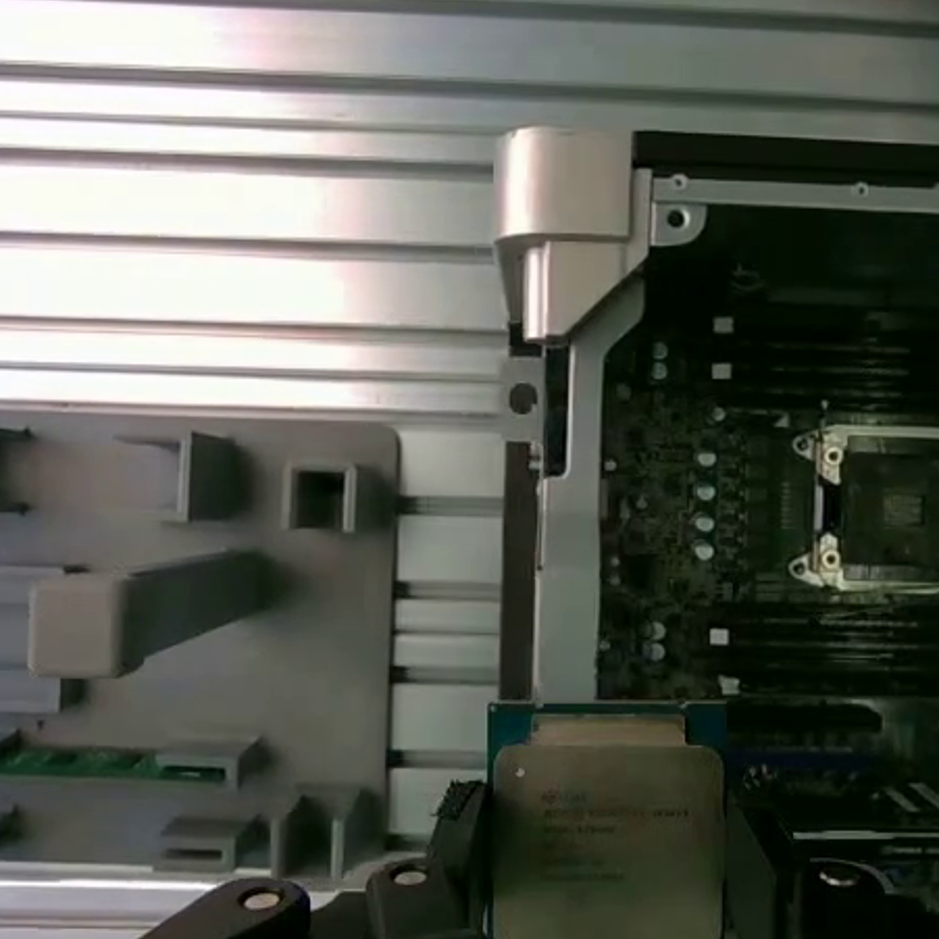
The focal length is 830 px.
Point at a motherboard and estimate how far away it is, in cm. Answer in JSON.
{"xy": [904, 521], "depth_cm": 37.3}
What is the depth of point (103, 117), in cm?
38.6
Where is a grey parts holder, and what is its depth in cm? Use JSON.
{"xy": [155, 594], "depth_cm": 26.8}
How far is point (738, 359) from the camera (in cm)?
36.9
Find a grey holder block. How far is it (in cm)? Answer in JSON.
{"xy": [94, 623], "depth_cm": 24.0}
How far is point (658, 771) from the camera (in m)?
0.151
